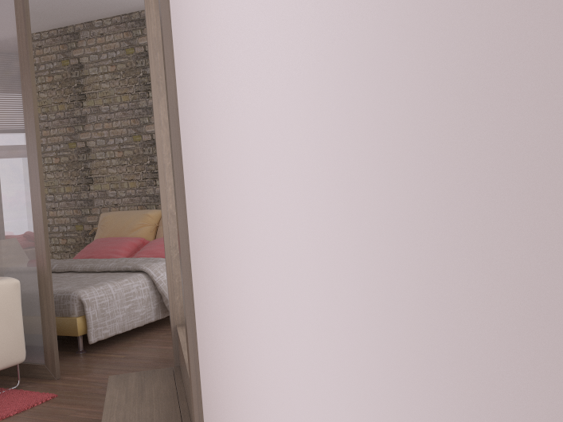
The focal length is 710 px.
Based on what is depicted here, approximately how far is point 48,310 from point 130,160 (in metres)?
3.44

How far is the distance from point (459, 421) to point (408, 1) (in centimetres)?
20

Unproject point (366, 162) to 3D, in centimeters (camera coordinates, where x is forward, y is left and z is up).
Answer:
(43, -5, 3)

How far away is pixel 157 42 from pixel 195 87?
2.68 m

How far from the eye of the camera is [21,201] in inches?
200

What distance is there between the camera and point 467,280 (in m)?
0.31

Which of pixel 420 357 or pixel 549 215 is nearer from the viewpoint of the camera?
pixel 549 215

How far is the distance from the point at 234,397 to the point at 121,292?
15.9 feet

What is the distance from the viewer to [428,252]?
35cm

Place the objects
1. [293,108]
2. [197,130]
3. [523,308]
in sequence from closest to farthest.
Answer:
[523,308]
[293,108]
[197,130]

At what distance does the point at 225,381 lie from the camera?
4.79 feet

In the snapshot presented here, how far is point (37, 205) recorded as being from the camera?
500cm

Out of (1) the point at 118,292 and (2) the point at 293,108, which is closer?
(2) the point at 293,108

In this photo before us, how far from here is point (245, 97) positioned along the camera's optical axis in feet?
2.87

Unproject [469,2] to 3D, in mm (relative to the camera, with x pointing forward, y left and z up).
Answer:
(279, -76, 84)

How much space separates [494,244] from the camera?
0.92 ft

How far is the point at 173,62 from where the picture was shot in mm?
2247

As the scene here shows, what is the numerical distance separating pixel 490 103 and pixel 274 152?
461 millimetres

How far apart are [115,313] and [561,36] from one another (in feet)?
19.4

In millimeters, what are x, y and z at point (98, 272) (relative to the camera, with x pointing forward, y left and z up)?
(6671, 1693, -568)

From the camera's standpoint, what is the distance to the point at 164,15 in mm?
2234

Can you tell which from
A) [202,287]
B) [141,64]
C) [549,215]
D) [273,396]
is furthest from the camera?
[141,64]

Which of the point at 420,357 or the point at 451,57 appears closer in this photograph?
the point at 451,57
